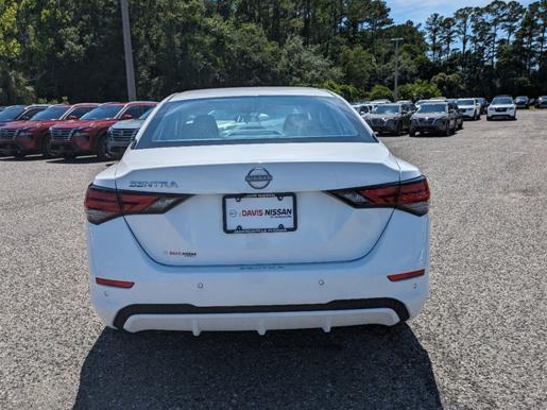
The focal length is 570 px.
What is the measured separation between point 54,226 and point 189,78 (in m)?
41.5

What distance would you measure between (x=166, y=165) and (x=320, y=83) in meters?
58.8

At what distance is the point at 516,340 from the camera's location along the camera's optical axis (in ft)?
12.4

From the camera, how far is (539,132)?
2616 cm

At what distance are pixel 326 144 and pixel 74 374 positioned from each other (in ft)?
6.59

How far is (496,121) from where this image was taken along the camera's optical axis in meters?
39.9

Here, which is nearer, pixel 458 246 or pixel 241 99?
pixel 241 99

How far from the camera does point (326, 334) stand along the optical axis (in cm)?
394

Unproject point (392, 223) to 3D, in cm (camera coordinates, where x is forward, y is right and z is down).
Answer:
(299, 62, 10)

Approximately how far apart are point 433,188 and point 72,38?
137ft

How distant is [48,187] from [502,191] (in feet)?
27.9

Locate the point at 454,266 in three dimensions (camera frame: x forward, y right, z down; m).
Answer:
(5.43, 1.70, 0.58)

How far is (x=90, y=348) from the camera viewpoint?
12.2 feet

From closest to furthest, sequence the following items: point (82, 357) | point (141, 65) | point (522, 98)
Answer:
point (82, 357)
point (141, 65)
point (522, 98)

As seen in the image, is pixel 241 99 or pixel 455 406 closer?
pixel 455 406

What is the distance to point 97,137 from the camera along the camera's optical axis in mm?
15939

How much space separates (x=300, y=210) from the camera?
290 centimetres

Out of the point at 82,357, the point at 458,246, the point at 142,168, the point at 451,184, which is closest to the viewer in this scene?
the point at 142,168

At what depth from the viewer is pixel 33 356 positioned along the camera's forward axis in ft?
11.7

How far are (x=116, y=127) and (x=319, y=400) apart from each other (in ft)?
42.9

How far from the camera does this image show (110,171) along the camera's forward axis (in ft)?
10.5

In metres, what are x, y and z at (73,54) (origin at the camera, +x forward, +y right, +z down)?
(44.95, -15.80, -11.89)

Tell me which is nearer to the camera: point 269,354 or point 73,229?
point 269,354
